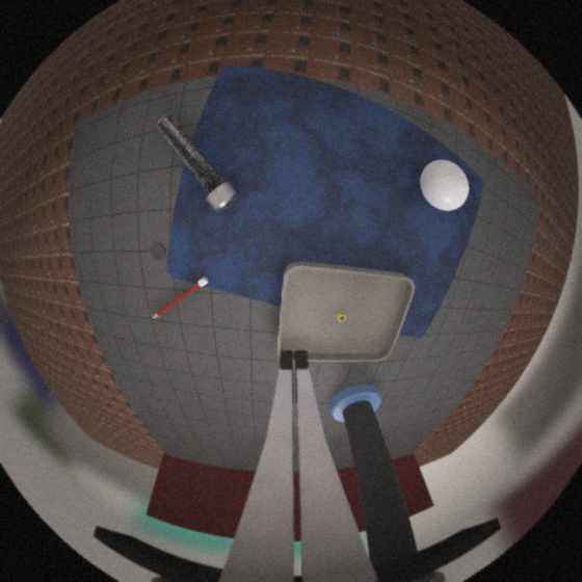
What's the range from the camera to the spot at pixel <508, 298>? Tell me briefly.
Roughly 263 millimeters from the viewpoint.
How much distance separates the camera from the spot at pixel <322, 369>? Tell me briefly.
About 289 millimeters from the camera.
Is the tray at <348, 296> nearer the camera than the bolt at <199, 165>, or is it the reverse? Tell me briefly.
The bolt, by the look of it.
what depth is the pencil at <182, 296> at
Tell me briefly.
228 millimeters or so.
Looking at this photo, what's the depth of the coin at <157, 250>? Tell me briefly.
Around 209 millimeters.
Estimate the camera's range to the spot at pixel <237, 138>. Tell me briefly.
Looks like 169 millimeters.
